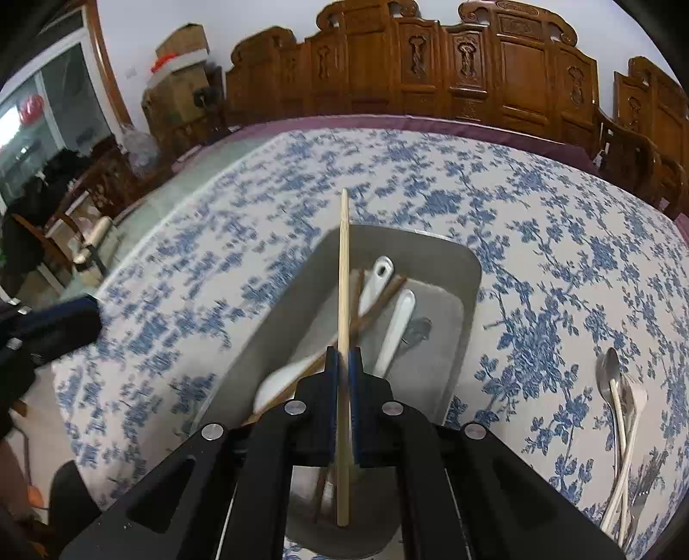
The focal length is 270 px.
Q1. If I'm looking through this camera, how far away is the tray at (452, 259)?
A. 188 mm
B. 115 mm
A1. A.

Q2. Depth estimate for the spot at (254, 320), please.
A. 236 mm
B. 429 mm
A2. A.

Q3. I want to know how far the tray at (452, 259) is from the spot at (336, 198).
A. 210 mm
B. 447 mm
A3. A.

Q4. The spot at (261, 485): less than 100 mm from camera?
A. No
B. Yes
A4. B.

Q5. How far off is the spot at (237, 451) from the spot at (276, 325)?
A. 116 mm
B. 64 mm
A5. A.

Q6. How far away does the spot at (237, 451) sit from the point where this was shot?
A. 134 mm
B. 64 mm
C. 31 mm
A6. B.

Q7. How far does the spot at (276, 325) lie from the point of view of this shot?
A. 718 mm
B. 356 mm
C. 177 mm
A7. C.

